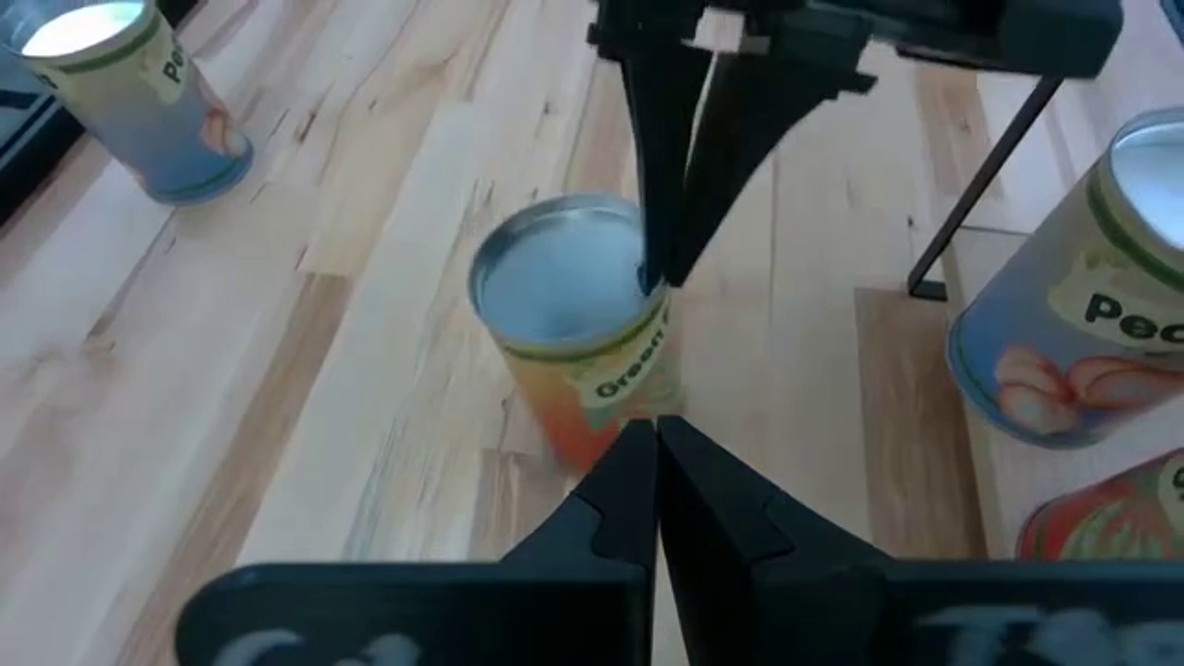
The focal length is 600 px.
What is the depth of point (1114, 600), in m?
0.035
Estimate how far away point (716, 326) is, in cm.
30.4
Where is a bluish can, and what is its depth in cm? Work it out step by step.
Location: (100, 49)
Edges: (83, 125), (174, 38)
Apparent size = √((174 − 83)² + (125 − 38)²) = 126 px
True size ≈ 6.4 cm
Distance from the camera = focal length × true size / apparent size = 600 × 6.4 / 126 = 30.5 cm
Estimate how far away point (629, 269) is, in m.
0.195
